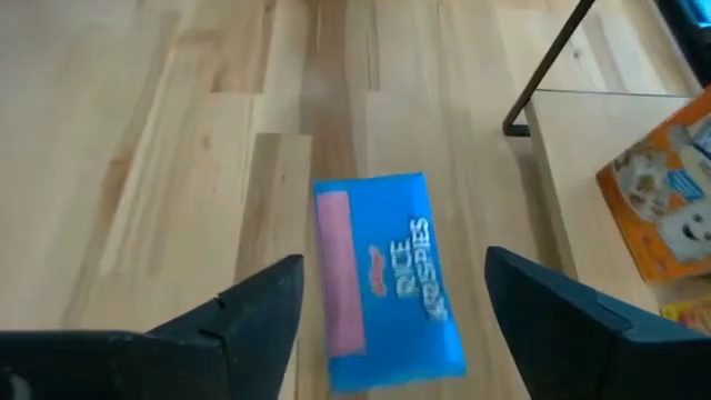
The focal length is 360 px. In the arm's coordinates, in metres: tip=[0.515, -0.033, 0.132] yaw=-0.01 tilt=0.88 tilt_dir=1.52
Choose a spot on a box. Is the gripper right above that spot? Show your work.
Box: pixel (382, 277)
Going straight down, the gripper lands at: (390, 274)
Error right in the picture ~ -0.003 m
Error up in the picture ~ -0.001 m
Picture right, in the arm's axes = (cos(yaw), sin(yaw)) = (cos(-0.01), sin(-0.01)) = (1.000, -0.010)
Picture up, in the arm's axes = (-sin(yaw), cos(yaw)) = (0.010, 1.000)
Move = error right * picture right + error up * picture up = -0.003 * (1.000, -0.010) + (-0.001) * (0.010, 1.000) = (-0.003, -0.001) m
Target = tip + move = (0.515, -0.033) + (-0.003, -0.001) = (0.512, -0.034) m
Distance to move = sqrt((-0.003)**2 + (-0.001)**2) = 0.003 m
Lined up (within 0.02 m)? 0.003 < 0.02, so yes
